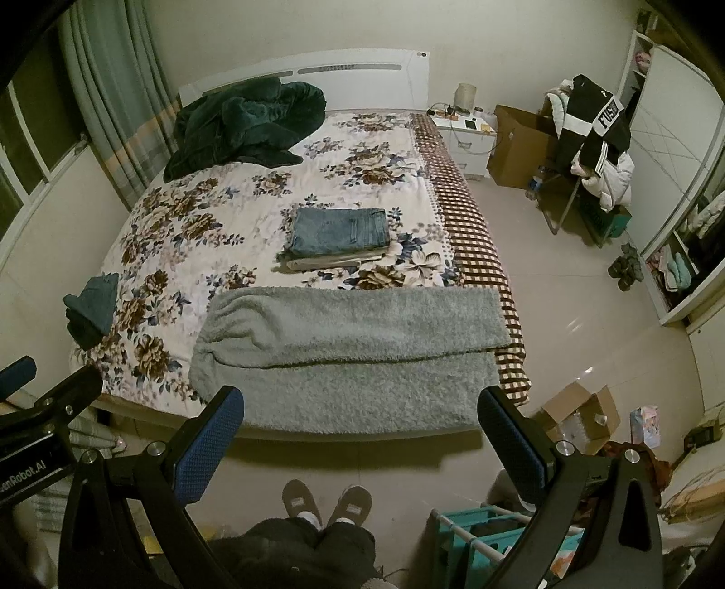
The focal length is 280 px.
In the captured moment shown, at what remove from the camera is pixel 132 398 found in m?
1.06

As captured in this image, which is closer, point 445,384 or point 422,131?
point 445,384

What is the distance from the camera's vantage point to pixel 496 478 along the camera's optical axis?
148.9cm

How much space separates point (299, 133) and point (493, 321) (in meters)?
2.11

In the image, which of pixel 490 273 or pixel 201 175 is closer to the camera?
pixel 490 273

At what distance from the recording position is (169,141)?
208.3cm

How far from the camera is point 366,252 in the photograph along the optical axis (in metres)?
1.33

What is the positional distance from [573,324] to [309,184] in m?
2.37

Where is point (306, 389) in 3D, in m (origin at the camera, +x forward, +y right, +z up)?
(1.112, -0.226, -0.337)

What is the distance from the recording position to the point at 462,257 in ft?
4.45

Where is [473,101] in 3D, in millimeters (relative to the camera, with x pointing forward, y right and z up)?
(2223, 1189, 2210)

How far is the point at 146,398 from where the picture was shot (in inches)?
42.27

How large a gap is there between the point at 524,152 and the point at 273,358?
9.761 feet

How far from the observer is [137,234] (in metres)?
1.56

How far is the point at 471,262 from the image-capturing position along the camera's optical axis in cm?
134.3

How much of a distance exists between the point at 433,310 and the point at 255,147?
1.84 metres
